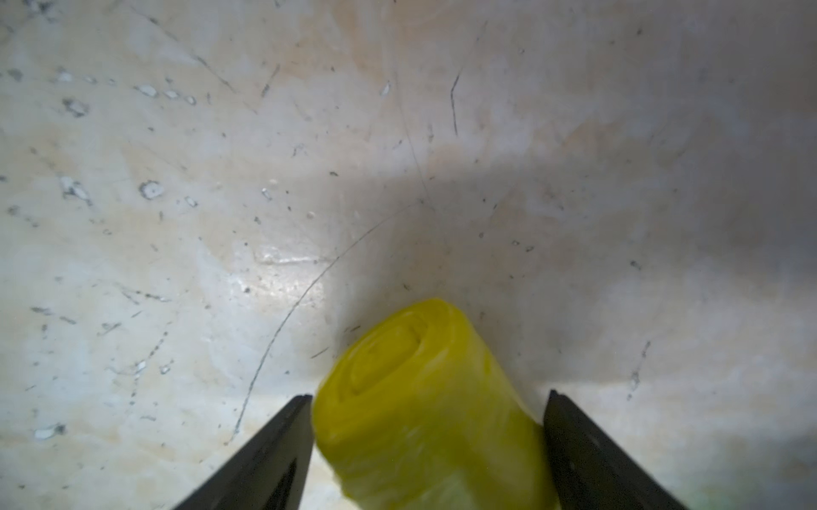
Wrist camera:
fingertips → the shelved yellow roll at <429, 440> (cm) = 2.5
